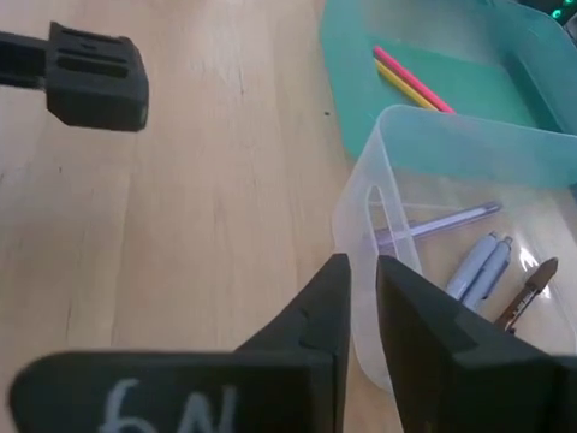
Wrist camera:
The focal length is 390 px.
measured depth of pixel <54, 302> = 18.4 cm
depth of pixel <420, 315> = 6.8 cm
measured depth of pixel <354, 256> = 21.8 cm
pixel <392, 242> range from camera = 17.1 cm
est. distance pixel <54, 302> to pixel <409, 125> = 19.8 cm
